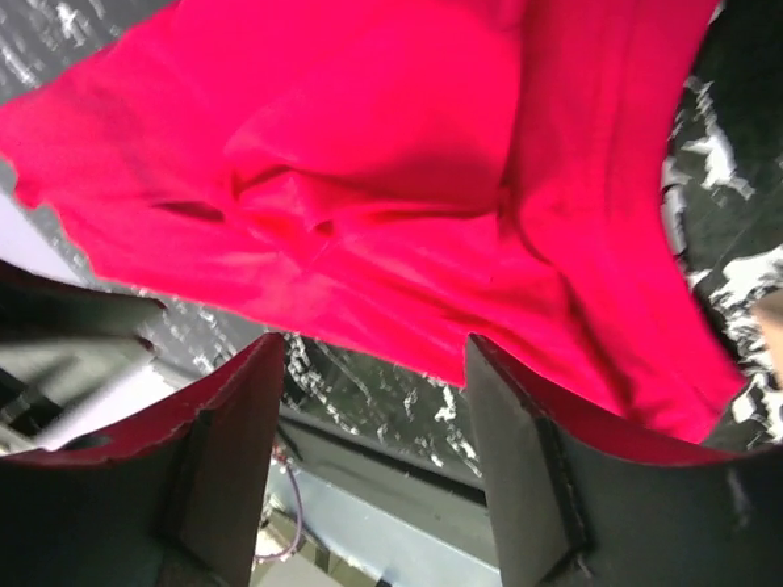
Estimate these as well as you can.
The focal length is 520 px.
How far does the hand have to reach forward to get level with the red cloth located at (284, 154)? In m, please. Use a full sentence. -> The axial distance from the jaws to the red cloth located at (284, 154) is 0.114 m.
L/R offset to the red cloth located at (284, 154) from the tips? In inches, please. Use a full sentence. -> The lateral move that lines the hand up with the red cloth located at (284, 154) is 1.6 in to the left.
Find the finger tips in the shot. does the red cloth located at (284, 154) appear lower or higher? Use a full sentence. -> The red cloth located at (284, 154) is higher in the shot.
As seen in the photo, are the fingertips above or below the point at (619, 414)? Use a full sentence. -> The fingertips appear above the point at (619, 414) in the photo.
